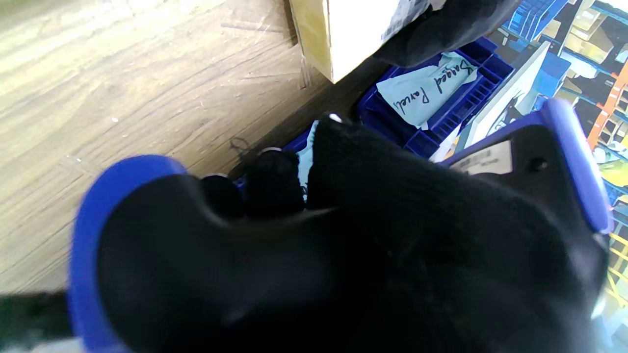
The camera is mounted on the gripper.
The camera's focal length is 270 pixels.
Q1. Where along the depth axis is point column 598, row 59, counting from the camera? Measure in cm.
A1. Somewhere near 83 centimeters.

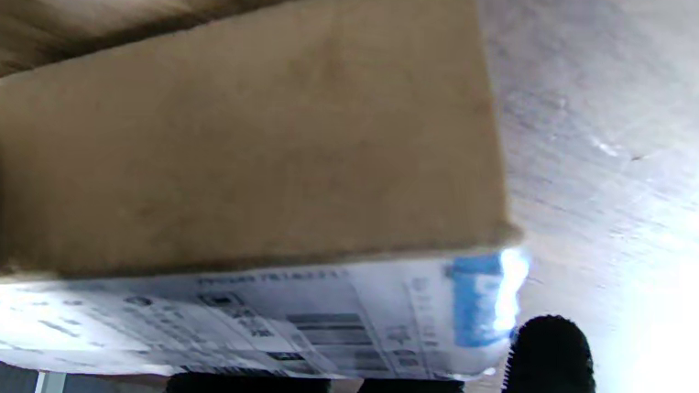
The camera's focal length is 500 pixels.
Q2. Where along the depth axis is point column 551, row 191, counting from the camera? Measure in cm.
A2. Somewhere near 14 centimeters.

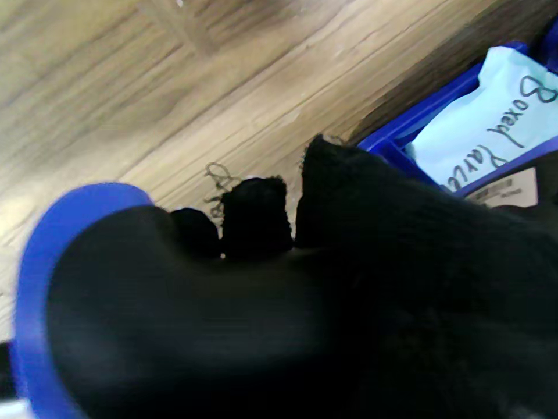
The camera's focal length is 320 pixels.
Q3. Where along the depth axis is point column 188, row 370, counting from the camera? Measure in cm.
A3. Somewhere near 6 centimeters.

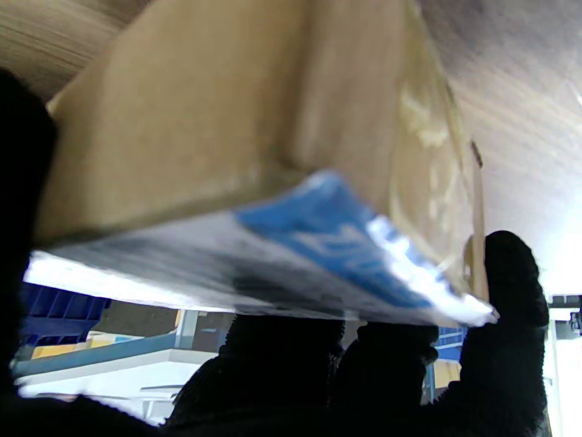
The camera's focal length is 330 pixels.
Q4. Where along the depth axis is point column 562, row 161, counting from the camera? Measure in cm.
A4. Somewhere near 16 centimeters.

